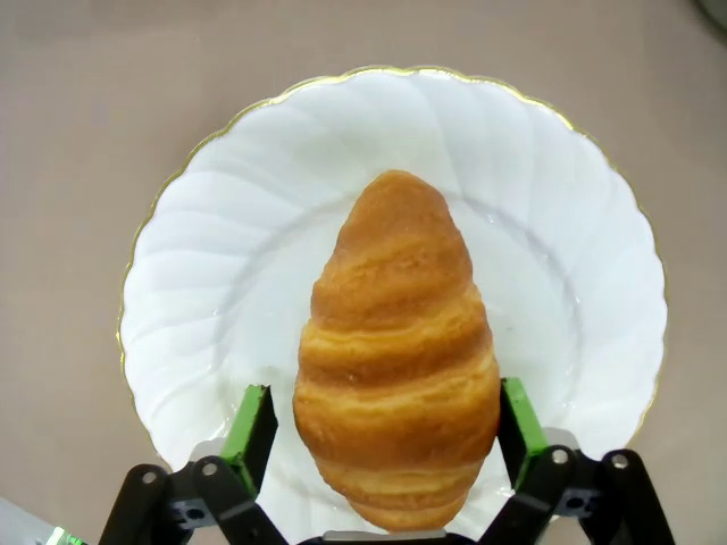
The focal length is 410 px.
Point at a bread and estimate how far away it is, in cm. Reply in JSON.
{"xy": [398, 396], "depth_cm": 11.1}
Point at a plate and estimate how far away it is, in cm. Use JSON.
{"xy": [235, 241], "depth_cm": 13.3}
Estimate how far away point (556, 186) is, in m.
0.124
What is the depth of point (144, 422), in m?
0.152
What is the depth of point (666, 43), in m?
0.116
